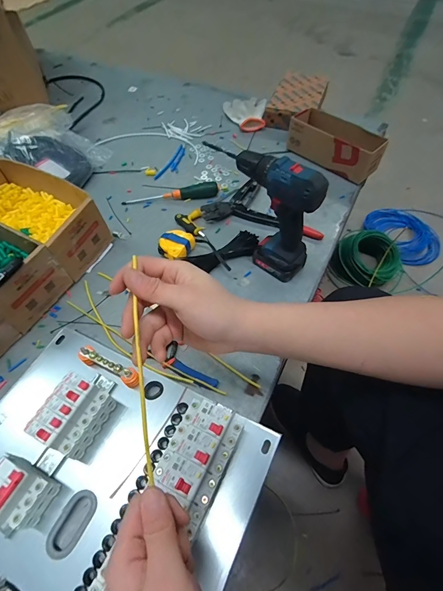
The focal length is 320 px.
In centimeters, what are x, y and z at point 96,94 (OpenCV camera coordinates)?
(-43.4, -70.1, 113.3)

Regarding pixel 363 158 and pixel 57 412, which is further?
pixel 363 158

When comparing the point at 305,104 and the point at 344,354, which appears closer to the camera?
the point at 344,354

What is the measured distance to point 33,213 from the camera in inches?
27.09

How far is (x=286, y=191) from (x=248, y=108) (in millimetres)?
668

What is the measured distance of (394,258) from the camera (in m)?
1.232

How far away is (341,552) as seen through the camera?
73.7 cm

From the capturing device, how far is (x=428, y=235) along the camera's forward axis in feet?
4.512

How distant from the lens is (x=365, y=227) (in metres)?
1.325

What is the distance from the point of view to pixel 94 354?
50.7 cm

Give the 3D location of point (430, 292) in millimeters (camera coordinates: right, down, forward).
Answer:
(775, -13, 1203)

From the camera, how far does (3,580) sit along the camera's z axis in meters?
0.381

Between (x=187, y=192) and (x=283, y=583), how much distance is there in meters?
0.912

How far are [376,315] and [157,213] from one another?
22.43 inches

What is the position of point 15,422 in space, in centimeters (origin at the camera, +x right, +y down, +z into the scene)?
(-30.7, 19.0, 48.5)

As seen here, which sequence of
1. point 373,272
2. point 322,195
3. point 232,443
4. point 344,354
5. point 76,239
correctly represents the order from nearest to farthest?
point 344,354 → point 232,443 → point 322,195 → point 76,239 → point 373,272

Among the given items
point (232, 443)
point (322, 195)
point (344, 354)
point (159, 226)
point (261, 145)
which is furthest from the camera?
point (261, 145)

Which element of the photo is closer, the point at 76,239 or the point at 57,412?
the point at 57,412

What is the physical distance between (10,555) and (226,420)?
1.006 ft

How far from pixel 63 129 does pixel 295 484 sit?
45.17 inches

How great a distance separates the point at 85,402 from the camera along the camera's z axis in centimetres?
43.7

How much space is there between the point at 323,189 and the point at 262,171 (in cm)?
10.0

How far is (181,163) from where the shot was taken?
876mm
